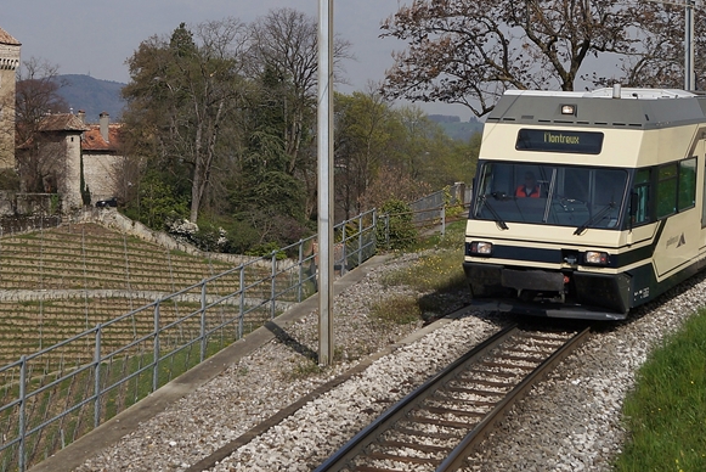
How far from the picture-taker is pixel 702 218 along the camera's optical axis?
17598 mm

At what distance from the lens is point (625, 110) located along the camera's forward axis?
1512 cm

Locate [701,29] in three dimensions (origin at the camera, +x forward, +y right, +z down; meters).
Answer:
(36.64, 12.10, -7.17)

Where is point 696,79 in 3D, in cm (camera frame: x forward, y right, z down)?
(3637, 1182, -539)

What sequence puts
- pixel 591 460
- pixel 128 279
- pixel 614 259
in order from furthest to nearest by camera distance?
pixel 128 279
pixel 614 259
pixel 591 460

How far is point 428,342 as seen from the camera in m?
15.3

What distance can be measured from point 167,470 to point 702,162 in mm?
10762

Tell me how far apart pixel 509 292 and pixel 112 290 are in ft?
154

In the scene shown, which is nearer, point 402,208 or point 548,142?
point 548,142

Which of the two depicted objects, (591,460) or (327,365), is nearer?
(591,460)

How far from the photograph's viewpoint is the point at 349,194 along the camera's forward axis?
78.8m

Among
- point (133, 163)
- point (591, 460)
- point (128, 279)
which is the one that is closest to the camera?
point (591, 460)

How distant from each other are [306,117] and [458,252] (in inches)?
1949

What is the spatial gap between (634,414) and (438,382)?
2350 millimetres

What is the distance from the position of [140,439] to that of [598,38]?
22.8m

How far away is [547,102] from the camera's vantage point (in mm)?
15540

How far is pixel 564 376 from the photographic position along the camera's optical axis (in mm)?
13411

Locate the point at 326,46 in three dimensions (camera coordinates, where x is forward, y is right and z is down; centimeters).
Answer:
(1474, -38, -268)

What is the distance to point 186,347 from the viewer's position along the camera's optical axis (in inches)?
581

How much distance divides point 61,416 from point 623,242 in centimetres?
779

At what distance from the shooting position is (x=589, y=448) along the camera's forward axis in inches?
430

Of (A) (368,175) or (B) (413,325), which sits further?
(A) (368,175)

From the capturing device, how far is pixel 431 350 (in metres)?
14.9
